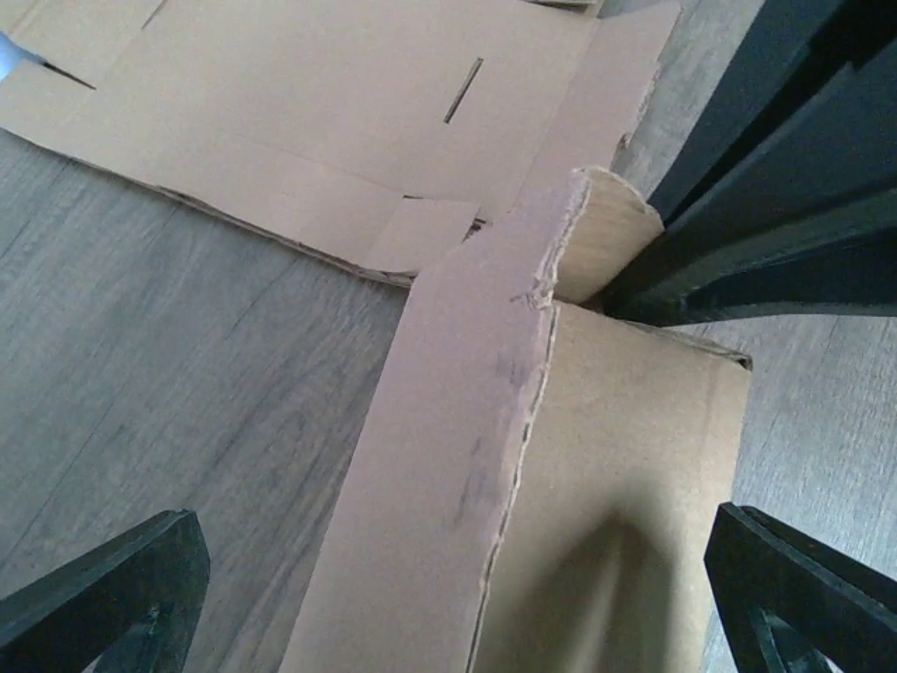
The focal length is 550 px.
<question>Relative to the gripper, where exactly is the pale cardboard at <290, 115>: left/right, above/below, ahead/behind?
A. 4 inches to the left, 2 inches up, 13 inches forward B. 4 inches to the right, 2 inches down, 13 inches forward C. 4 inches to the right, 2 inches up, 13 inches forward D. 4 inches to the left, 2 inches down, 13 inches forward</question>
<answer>A.</answer>
